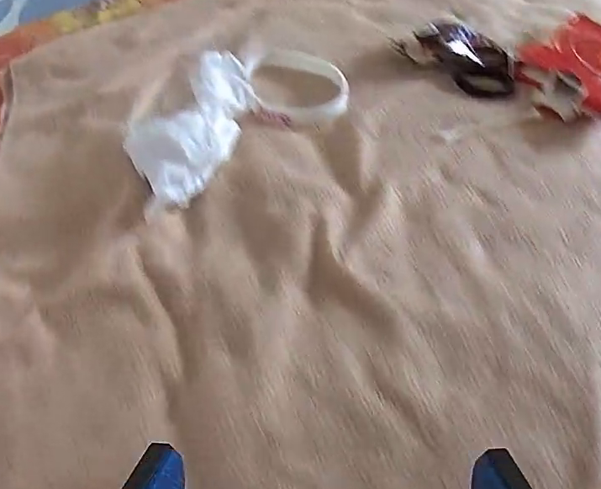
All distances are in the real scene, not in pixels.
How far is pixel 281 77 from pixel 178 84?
0.065 meters

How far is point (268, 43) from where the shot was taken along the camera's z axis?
34.4 cm

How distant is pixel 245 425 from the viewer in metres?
0.186

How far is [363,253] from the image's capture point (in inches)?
9.15

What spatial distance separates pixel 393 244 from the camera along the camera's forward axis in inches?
9.27

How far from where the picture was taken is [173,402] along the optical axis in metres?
0.193

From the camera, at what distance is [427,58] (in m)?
0.323

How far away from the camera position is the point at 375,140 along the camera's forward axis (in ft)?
0.917

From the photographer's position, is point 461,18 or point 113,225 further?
point 461,18

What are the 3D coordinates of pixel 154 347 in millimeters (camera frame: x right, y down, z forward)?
(-62, 42, 209)

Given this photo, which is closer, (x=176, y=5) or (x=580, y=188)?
(x=580, y=188)

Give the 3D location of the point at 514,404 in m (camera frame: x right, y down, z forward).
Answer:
(0.085, 0.062, 0.187)

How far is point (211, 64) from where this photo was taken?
0.264 meters

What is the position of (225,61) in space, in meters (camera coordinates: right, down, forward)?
(-0.040, -0.100, 0.267)

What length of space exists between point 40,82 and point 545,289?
1.179 feet

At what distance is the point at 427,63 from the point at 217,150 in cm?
16.6

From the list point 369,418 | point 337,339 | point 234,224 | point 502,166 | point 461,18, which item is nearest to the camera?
point 369,418

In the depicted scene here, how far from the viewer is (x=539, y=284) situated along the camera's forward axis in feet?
0.729

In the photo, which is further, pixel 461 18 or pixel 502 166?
pixel 461 18

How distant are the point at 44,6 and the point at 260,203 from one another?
19.88 inches

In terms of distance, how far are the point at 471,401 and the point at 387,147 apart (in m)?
0.145

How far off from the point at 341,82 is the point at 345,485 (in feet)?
0.747

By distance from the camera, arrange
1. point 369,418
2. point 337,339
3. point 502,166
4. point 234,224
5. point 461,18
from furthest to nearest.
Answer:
1. point 461,18
2. point 502,166
3. point 234,224
4. point 337,339
5. point 369,418
